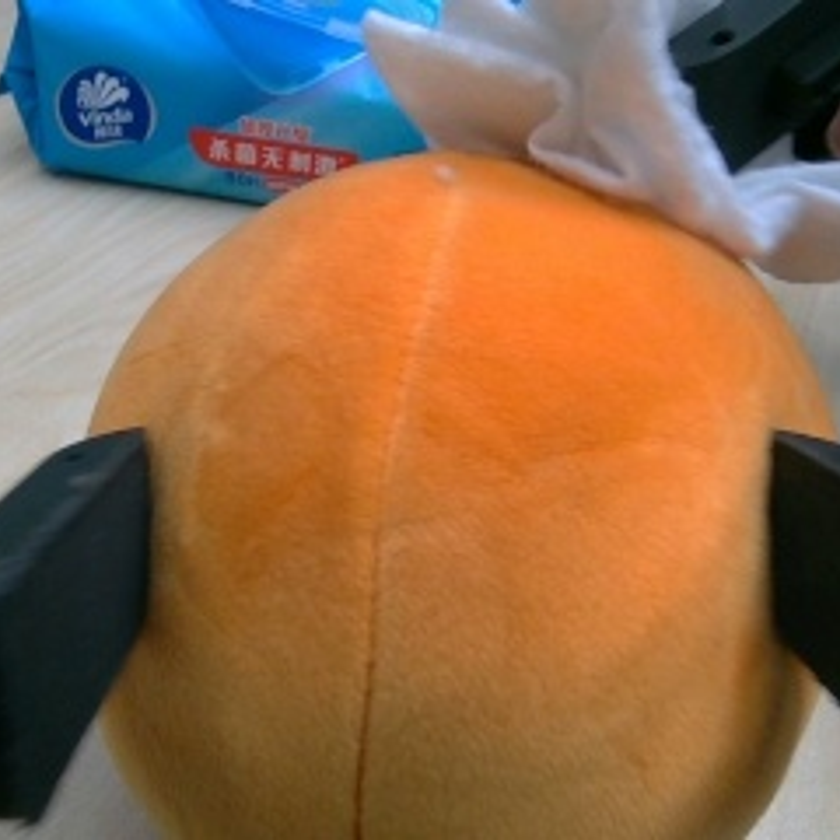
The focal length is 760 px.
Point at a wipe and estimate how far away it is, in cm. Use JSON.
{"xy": [624, 120], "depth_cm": 9.6}
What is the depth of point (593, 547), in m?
0.074
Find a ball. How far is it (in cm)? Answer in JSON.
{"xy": [449, 509], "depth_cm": 7.4}
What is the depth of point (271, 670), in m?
0.075
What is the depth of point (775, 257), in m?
0.114
